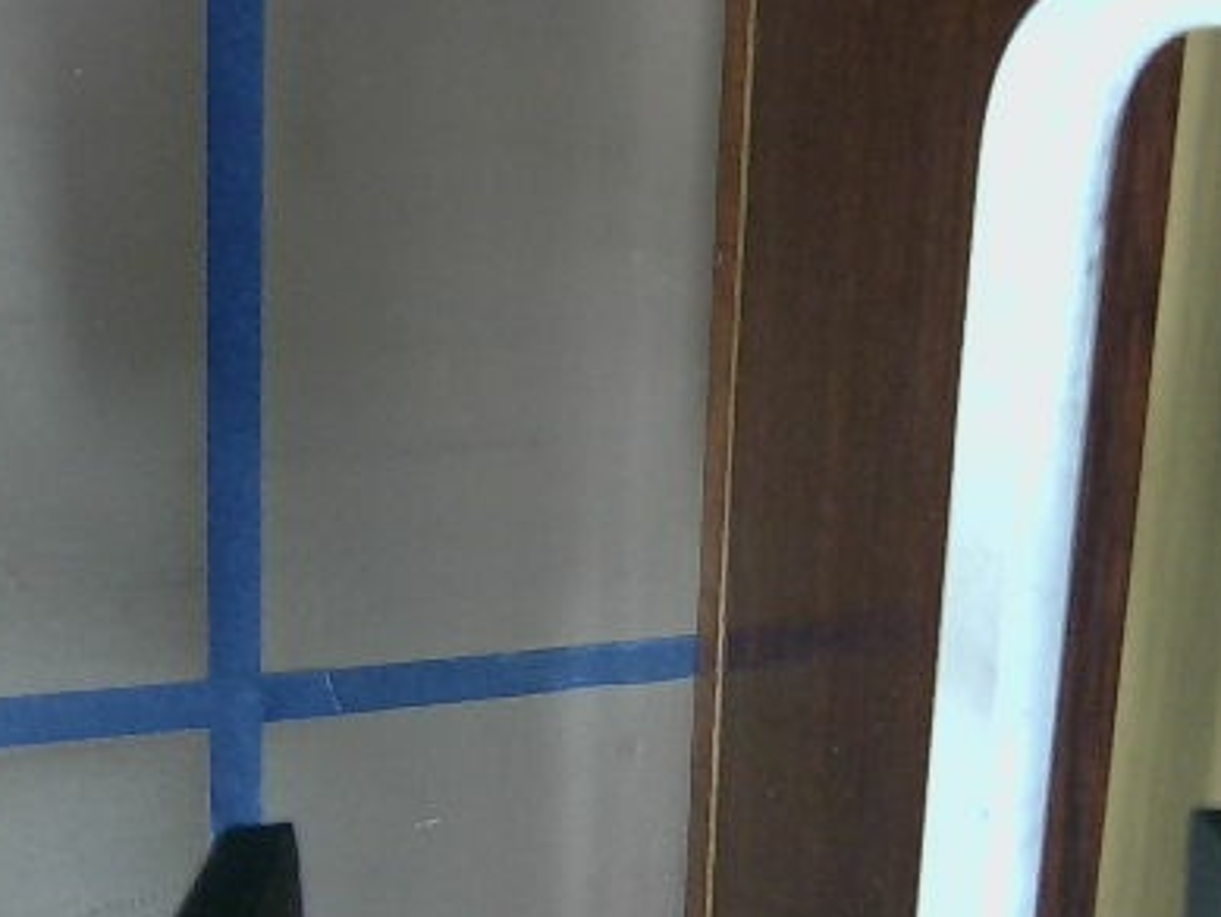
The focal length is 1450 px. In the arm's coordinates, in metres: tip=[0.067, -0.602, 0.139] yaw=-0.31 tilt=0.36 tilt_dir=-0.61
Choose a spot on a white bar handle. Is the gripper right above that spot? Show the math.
White bar handle: pixel (1024, 507)
Where the gripper would land: (449, 482)
Gap right in the picture: about 0.027 m
Gap up in the picture: about 0.040 m
Picture right, in the arm's axes = (cos(yaw), sin(yaw)) = (cos(-0.31), sin(-0.31)) = (0.952, -0.305)
Picture up, in the arm's axes = (-sin(yaw), cos(yaw)) = (0.305, 0.952)
Move = gap right * picture right + gap up * picture up = 0.027 * (0.952, -0.305) + 0.040 * (0.305, 0.952) = (0.038, 0.030) m
New position = tip + move = (0.067, -0.602) + (0.038, 0.030) = (0.105, -0.572) m
Length of the move = sqrt(0.038^2 + 0.030^2) = 0.048 m
Lined up (within 0.02 m)? 0.048 >= 0.02, so no
